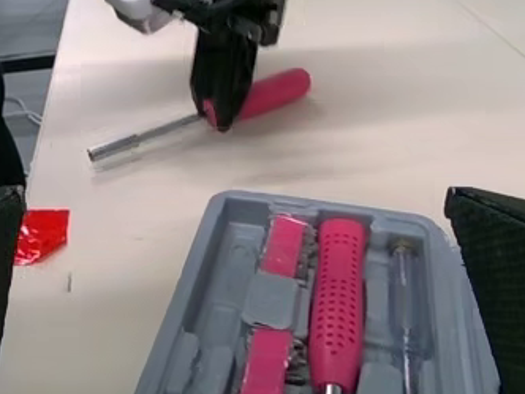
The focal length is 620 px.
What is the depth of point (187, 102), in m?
0.460
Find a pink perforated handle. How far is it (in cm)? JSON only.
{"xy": [337, 303], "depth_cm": 26.8}
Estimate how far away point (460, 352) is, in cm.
24.1
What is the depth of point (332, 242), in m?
0.300
